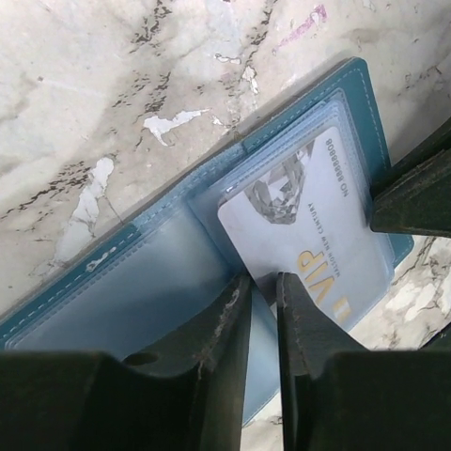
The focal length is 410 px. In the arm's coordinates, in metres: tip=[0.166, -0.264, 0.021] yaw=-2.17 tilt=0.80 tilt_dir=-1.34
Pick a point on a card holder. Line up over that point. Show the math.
Card holder: pixel (156, 272)
Spot straight below the gripper: (266, 281)
Gap right in the picture ≈ -0.037 m
Gap up in the picture ≈ 0.010 m
Picture right, in the arm's axes = (cos(yaw), sin(yaw)) = (cos(-2.17), sin(-2.17)) = (-0.564, -0.826)
Picture up, in the arm's axes = (-sin(yaw), cos(yaw)) = (0.826, -0.564)
Move = gap right × picture right + gap up × picture up = -0.037 × (-0.564, -0.826) + 0.010 × (0.826, -0.564) = (0.029, 0.025) m
Target = tip + move = (0.166, -0.264) + (0.029, 0.025) = (0.195, -0.239) m
Length of the move = √(0.029² + 0.025²) = 0.038 m
Already lined up (within 0.02 m)? 0.038 ≥ 0.02, so no
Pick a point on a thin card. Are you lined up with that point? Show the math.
Thin card: pixel (294, 221)
Spot straight below the gripper: (266, 281)
Gap right in the picture ≈ 0.011 m
Gap up in the picture ≈ 0.022 m
Picture right, in the arm's axes = (cos(yaw), sin(yaw)) = (cos(-2.17), sin(-2.17)) = (-0.564, -0.826)
Picture up, in the arm's axes = (-sin(yaw), cos(yaw)) = (0.826, -0.564)
Move = gap right × picture right + gap up × picture up = 0.011 × (-0.564, -0.826) + 0.022 × (0.826, -0.564) = (0.012, -0.021) m
Target = tip + move = (0.166, -0.264) + (0.012, -0.021) = (0.178, -0.285) m
Length of the move = √(0.012² + (-0.021)²) = 0.024 m
Lined up (within 0.02 m)? 0.024 ≥ 0.02, so no
